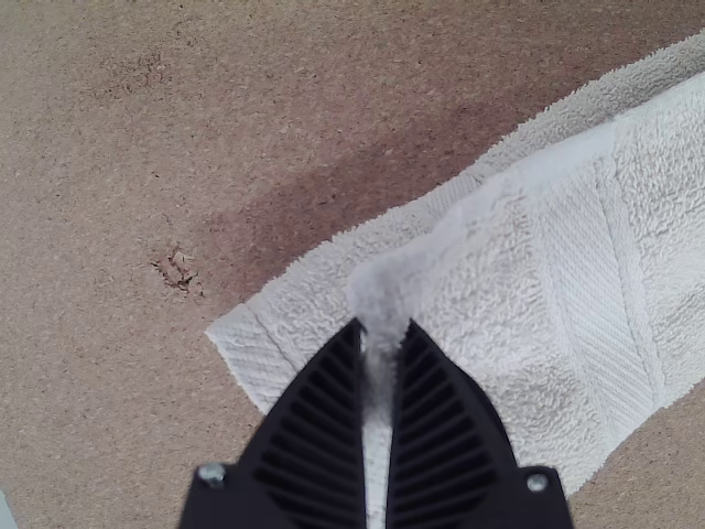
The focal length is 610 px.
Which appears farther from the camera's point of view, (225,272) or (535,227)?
(225,272)

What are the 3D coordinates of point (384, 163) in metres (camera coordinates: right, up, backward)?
(0.002, 0.034, -0.181)

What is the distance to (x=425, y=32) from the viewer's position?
7.14 inches

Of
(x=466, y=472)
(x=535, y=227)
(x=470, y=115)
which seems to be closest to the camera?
(x=466, y=472)

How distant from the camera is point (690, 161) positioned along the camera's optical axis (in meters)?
0.149

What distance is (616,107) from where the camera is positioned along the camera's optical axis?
154 millimetres

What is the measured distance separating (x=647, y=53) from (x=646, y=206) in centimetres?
6.9

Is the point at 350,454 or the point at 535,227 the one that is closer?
the point at 350,454

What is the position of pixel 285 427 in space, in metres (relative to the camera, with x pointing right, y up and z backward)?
(-0.016, -0.025, -0.099)

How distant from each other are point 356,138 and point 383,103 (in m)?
0.014

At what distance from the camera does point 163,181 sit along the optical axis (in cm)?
18.3

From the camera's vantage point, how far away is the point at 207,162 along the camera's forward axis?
0.601ft

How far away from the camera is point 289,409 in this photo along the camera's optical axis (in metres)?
0.102

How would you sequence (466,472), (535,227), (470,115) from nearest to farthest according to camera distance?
(466,472) → (535,227) → (470,115)

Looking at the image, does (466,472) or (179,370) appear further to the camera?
(179,370)

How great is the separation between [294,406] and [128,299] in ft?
0.346

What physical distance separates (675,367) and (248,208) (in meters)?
0.138

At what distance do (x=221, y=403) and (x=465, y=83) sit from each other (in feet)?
0.414

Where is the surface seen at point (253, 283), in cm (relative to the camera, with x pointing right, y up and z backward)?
(-3.8, -0.3, -18.2)

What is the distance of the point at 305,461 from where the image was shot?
0.308ft

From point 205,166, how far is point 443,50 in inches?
3.31

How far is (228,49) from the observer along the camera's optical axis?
0.183m

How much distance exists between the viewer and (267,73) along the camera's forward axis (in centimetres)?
18.3
